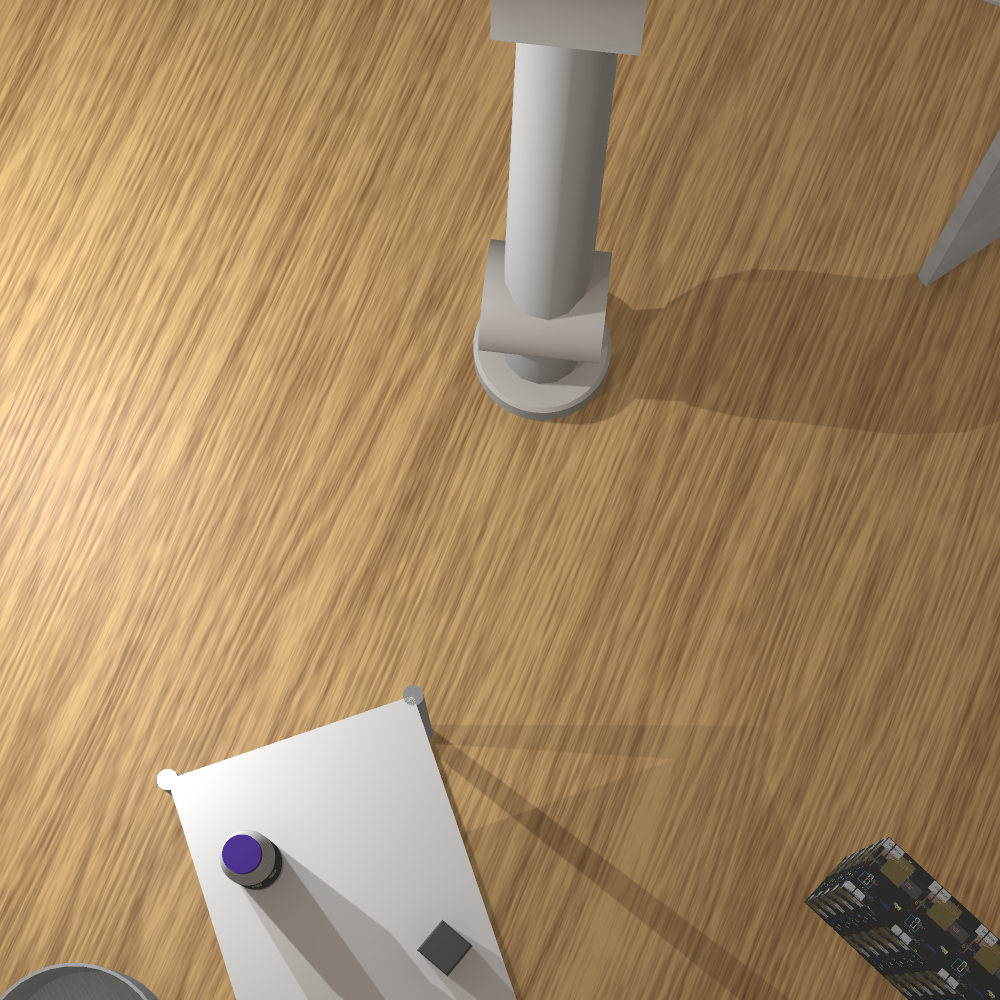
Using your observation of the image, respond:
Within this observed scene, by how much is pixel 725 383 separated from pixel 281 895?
703mm

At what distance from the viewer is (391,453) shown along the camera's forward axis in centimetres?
223.5

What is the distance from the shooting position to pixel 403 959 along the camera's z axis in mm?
1868

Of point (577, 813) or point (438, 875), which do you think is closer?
point (438, 875)

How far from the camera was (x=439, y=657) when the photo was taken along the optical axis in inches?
86.23

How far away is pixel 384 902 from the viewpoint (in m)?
1.878

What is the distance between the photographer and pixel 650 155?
230.4 centimetres

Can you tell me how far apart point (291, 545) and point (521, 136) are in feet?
1.836

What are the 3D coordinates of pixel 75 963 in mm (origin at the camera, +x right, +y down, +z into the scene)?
(-378, 413, 2033)

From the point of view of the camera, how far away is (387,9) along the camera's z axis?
92.09 inches

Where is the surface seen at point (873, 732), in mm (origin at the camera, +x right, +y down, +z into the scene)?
(356, 221, 2174)

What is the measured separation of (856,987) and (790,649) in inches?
12.66

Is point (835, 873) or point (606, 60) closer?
point (606, 60)

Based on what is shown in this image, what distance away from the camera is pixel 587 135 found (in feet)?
5.910

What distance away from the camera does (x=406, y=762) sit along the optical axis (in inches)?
74.95

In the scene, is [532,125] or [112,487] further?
[112,487]

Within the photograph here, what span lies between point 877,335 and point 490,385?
389 millimetres
